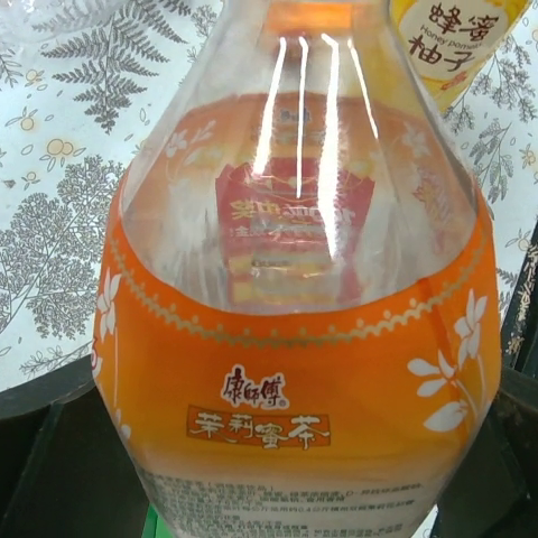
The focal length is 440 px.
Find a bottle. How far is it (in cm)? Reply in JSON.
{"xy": [298, 359], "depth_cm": 6.0}
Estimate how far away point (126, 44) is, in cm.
29.8
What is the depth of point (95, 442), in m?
0.084
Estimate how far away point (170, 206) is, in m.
0.071
